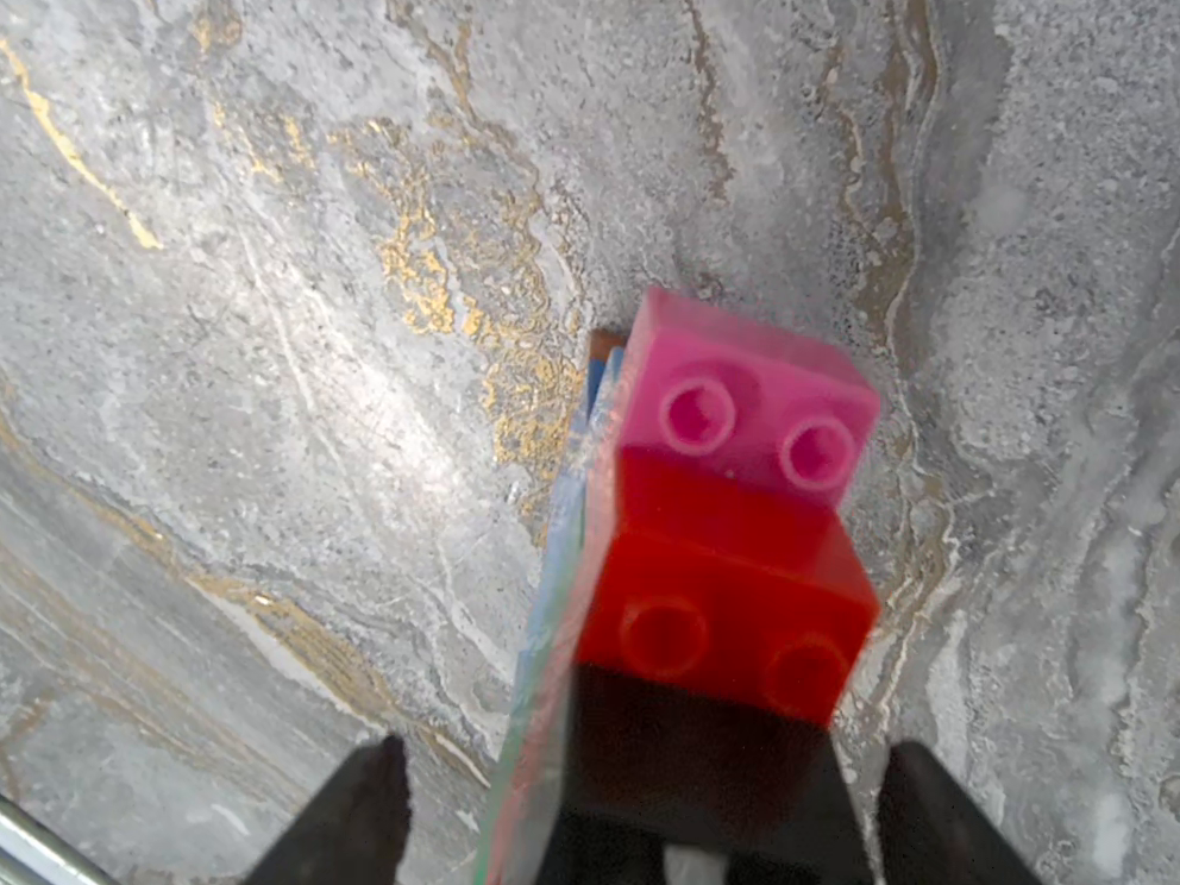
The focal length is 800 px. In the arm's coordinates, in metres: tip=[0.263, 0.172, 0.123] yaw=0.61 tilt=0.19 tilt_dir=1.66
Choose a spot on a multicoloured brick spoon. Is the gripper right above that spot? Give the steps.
Multicoloured brick spoon: at (728, 579)
Spot straight below the gripper: (651, 795)
Gap right in the picture ≈ 0.011 m
Gap up in the picture ≈ 0.021 m
Picture right, in the arm's axes = (cos(yaw), sin(yaw)) = (cos(0.61), sin(0.61)) = (0.820, 0.573)
Picture up, in the arm's axes = (-sin(yaw), cos(yaw)) = (-0.573, 0.820)
Move = gap right × picture right + gap up × picture up = 0.011 × (0.820, 0.573) + 0.021 × (-0.573, 0.820) = (-0.003, 0.024) m
Goal = tip + move = (0.263, 0.172) + (-0.003, 0.024) = (0.260, 0.196) m
Length of the move = √((-0.003)² + 0.024²) = 0.024 m
Lined up (within 0.02 m)? 0.024 ≥ 0.02, so no
